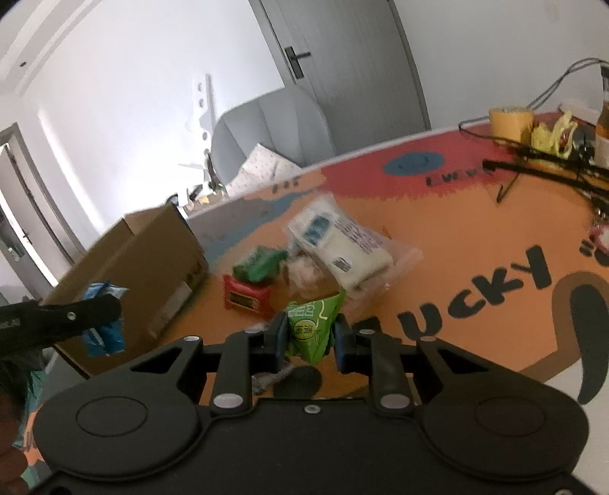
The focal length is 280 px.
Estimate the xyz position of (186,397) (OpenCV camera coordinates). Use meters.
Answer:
(-0.029, 0.034, 0.054)

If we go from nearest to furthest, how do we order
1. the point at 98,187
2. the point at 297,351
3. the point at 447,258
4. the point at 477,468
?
1. the point at 477,468
2. the point at 297,351
3. the point at 447,258
4. the point at 98,187

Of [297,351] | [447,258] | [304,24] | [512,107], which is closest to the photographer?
[297,351]

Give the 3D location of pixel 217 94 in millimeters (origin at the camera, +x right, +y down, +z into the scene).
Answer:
(-637, -1054, 1635)

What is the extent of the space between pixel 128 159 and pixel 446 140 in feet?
7.553

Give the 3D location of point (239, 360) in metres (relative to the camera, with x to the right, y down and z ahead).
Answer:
(-0.021, 0.031, 0.075)

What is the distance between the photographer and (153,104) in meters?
1.631

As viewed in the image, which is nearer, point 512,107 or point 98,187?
point 512,107

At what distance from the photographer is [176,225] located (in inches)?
11.39

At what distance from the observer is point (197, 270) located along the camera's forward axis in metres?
0.315

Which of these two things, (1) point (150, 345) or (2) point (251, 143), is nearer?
(1) point (150, 345)

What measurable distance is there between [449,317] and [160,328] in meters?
0.274

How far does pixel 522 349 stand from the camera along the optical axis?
0.442ft

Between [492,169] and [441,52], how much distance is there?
1299mm

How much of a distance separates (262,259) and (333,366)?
0.386 ft

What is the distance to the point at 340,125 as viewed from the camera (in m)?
1.797

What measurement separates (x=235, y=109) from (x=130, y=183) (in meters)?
1.537

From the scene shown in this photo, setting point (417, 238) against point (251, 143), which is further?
point (251, 143)

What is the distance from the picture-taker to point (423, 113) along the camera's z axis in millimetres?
1718

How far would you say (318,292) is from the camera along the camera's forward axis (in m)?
0.231

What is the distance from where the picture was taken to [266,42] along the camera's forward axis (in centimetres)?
144.6

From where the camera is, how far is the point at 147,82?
5.018 ft

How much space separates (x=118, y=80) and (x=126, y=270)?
221.8cm
